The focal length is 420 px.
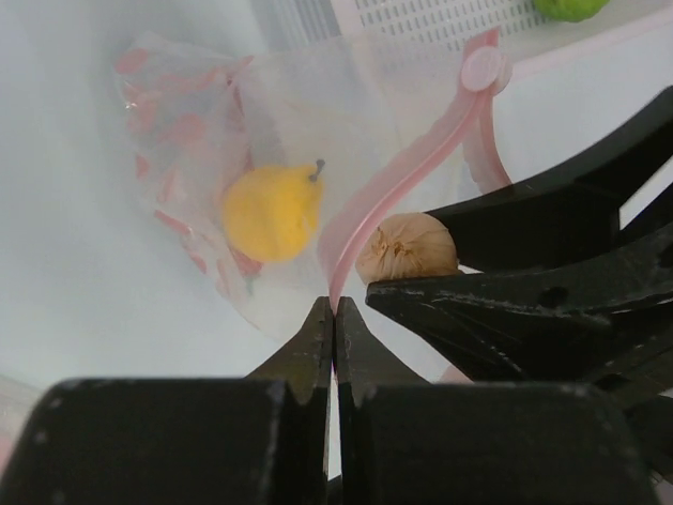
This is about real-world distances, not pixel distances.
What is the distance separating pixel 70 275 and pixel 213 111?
18.9 cm

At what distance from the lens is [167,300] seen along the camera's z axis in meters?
0.381

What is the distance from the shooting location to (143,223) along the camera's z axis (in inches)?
14.37

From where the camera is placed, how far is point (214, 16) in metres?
0.358

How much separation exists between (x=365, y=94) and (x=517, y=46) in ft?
0.617

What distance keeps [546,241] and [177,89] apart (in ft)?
1.021

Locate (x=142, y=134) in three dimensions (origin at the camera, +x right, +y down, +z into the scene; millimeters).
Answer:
(-165, -101, 349)

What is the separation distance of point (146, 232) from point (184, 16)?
0.623 feet

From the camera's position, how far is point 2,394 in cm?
35.1

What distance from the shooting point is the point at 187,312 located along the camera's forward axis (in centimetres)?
38.9

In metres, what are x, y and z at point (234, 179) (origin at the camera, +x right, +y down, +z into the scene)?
(-0.090, -0.065, 0.362)

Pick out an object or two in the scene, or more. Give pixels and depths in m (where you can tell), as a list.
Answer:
- yellow pear-like fruit [270, 211]: 0.337 m
- clear zip-top bag [197, 136]

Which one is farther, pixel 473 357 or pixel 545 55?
pixel 545 55

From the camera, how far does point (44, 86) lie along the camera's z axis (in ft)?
1.081

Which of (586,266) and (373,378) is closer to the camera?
(373,378)

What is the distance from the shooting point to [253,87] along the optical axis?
1.200 feet

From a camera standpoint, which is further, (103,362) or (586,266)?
(103,362)

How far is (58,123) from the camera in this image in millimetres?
335
